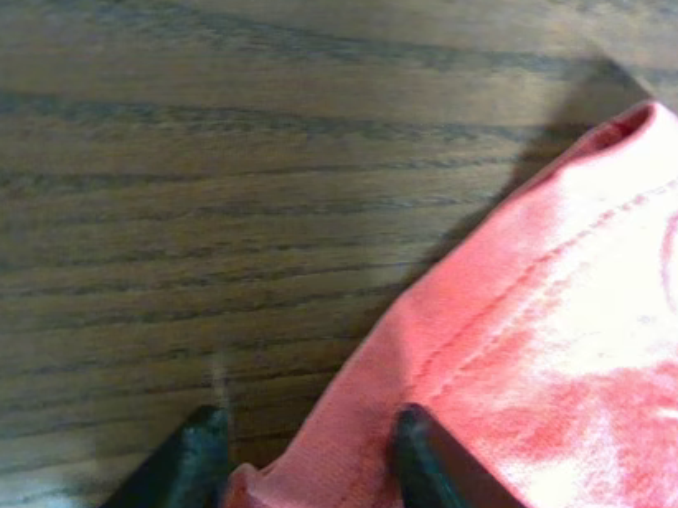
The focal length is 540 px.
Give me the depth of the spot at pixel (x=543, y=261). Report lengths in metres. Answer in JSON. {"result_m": 0.102}
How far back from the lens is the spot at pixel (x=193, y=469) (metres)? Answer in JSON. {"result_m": 0.074}
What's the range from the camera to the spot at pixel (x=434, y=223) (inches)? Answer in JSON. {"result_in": 4.1}
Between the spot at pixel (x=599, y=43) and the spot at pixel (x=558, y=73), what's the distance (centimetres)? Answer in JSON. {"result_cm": 1.0}
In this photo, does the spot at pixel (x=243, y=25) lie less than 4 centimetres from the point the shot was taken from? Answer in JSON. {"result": false}
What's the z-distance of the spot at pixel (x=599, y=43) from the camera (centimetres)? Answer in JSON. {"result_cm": 10.6}
